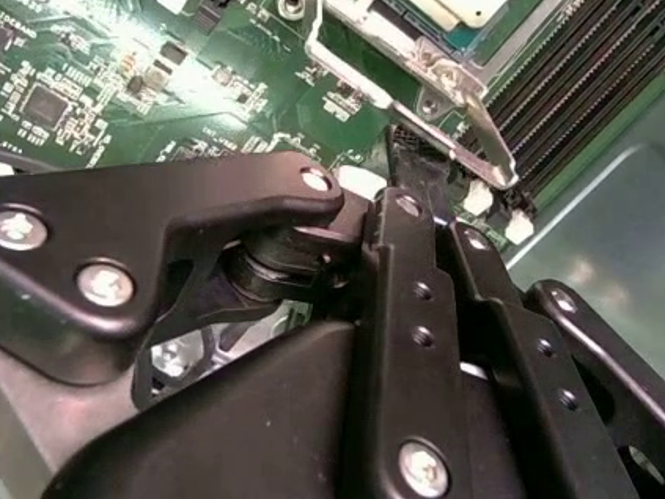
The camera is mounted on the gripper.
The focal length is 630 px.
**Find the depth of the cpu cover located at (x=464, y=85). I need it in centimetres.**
It's 19.7cm away.

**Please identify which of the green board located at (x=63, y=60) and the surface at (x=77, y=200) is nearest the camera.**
The surface at (x=77, y=200) is in front.

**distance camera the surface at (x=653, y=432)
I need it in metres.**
Close to 0.104m.

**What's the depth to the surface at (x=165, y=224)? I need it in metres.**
Depth: 0.086m.

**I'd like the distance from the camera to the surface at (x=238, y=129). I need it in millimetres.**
Looks like 206mm.

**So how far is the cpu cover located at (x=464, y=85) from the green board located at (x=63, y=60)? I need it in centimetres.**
About 12.6cm apart.

